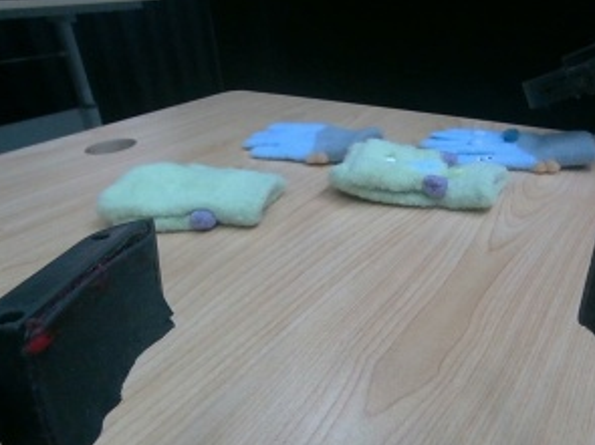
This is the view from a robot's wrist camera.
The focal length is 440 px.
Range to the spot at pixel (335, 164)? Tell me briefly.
36.9 cm from the camera.
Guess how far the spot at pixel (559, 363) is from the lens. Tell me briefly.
I'd estimate 16.4 cm.
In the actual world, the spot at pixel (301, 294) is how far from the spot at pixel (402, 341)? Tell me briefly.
I get 5.6 cm.
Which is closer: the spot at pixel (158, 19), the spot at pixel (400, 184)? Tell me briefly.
The nearer one is the spot at pixel (400, 184).
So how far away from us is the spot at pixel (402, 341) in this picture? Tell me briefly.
I'd estimate 18.3 cm.
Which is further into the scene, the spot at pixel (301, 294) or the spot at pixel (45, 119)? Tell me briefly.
The spot at pixel (45, 119) is further away.
